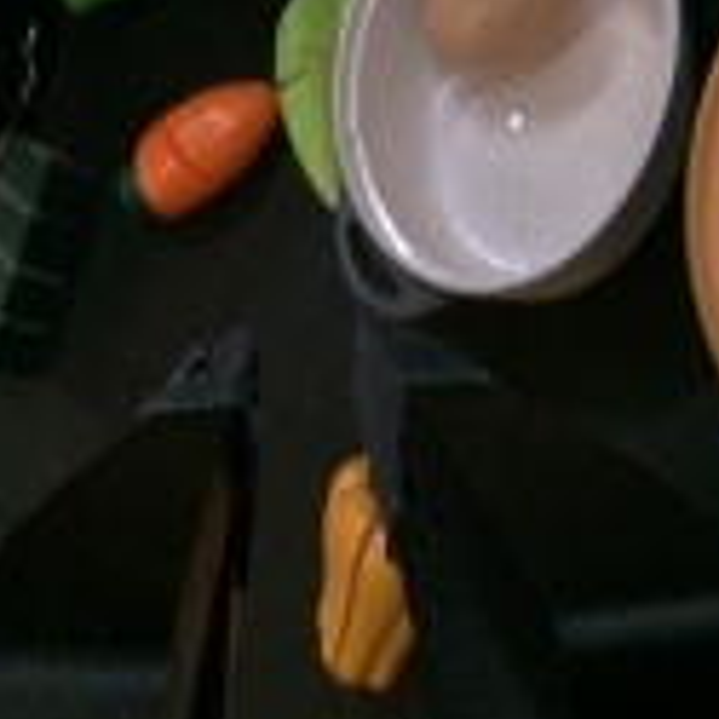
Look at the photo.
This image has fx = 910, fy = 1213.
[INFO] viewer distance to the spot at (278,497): 0.383 m
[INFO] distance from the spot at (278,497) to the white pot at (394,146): 0.121 m
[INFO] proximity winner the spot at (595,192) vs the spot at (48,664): the spot at (48,664)
